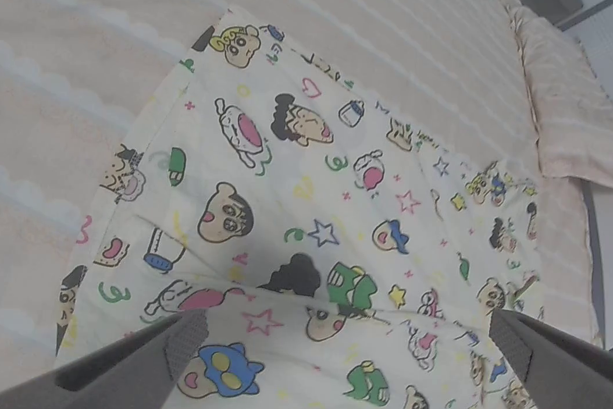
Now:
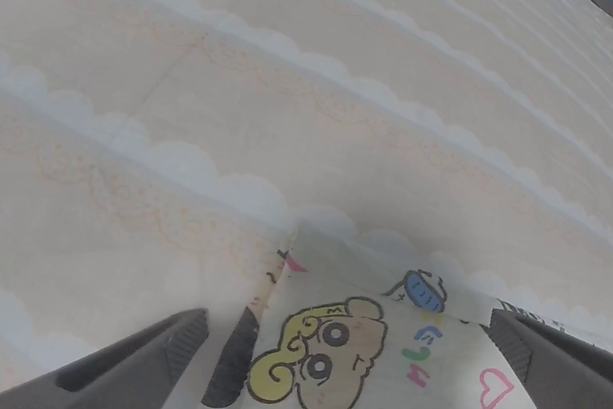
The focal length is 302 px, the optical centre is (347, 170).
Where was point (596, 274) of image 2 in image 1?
[393, 86]
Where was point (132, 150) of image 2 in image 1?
out of view
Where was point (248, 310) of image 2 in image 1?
[211, 27]
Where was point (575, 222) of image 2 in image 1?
[380, 58]
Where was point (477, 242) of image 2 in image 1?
[308, 39]
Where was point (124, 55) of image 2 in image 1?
out of view
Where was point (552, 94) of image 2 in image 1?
[387, 5]
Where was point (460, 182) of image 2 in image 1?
[304, 18]
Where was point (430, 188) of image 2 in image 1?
[288, 15]
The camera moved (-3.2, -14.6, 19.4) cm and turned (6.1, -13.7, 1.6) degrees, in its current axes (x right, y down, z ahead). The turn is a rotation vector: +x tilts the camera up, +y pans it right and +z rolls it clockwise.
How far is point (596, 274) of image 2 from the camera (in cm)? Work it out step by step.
Same point in image 1: (393, 86)
Lens distortion: too large to triangulate
Depth ≈ 17.1 cm
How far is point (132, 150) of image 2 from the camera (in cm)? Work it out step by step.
Same point in image 1: out of view, so can't triangulate
Depth ≈ 9.7 cm
